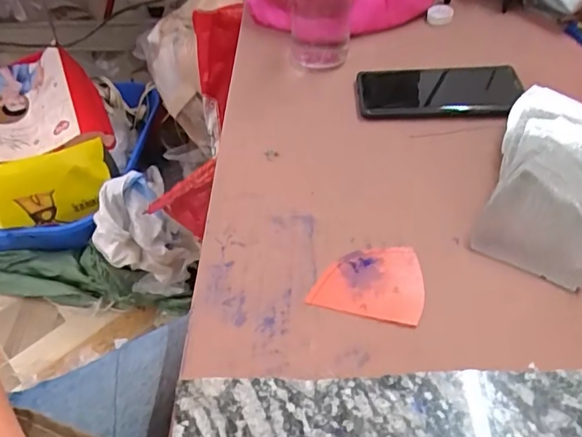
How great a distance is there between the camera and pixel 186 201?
2.804 ft

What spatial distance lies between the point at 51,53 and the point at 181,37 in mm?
448

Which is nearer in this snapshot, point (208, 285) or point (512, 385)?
point (512, 385)

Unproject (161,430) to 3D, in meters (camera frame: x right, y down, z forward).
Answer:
(-0.106, 0.173, 0.413)

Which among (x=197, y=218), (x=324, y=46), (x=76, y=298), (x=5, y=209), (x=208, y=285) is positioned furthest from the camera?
(x=76, y=298)

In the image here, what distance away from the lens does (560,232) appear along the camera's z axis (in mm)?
363

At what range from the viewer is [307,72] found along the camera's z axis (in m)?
0.571

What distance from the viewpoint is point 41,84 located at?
1268 mm

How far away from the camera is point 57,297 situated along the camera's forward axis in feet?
3.849

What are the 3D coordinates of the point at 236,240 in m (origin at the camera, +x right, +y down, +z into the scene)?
(-0.045, 0.018, 0.414)

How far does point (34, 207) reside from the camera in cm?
105.6

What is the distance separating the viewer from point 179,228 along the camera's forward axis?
116.0 cm

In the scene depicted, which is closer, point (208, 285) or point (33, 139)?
point (208, 285)

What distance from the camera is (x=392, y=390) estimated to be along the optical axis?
0.311m

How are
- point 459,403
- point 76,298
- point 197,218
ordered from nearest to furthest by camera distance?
point 459,403 < point 197,218 < point 76,298

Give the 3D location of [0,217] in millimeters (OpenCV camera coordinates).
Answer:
(-607, -2, 1046)

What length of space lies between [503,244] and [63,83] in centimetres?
117.7

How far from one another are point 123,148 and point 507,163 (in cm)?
117.8

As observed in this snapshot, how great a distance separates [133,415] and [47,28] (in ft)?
4.751

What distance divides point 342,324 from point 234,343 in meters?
0.077

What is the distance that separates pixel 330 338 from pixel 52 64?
1.196 metres

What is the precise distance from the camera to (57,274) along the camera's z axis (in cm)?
116.7

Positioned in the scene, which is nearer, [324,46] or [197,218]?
[324,46]
